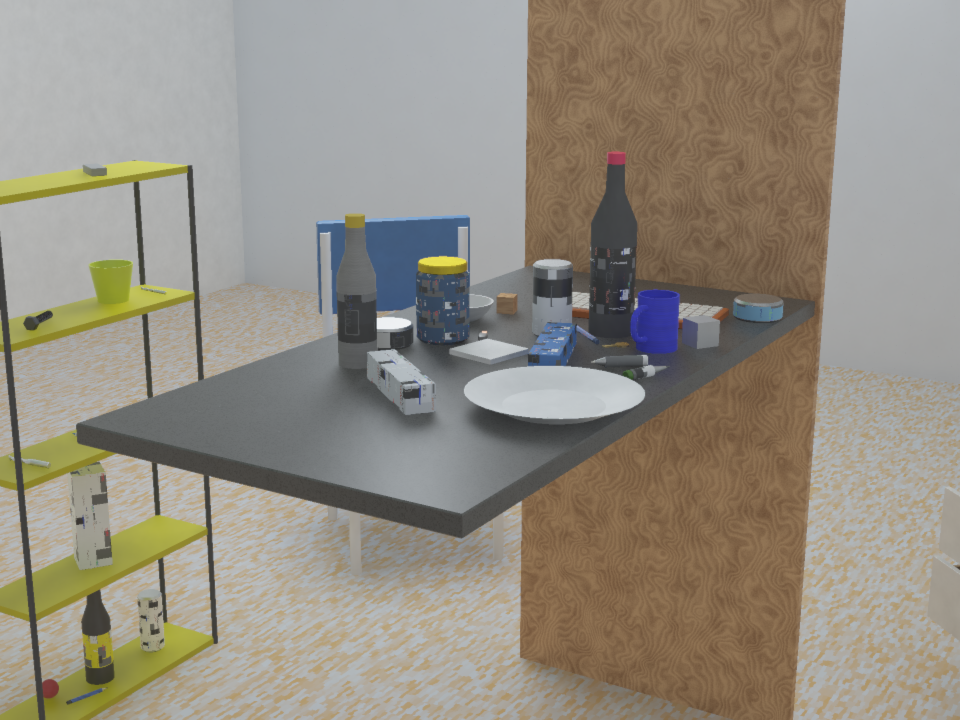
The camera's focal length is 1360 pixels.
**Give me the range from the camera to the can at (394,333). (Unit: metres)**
2.16 meters

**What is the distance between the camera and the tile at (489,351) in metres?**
2.13 meters

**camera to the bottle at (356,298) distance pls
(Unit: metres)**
2.04 meters

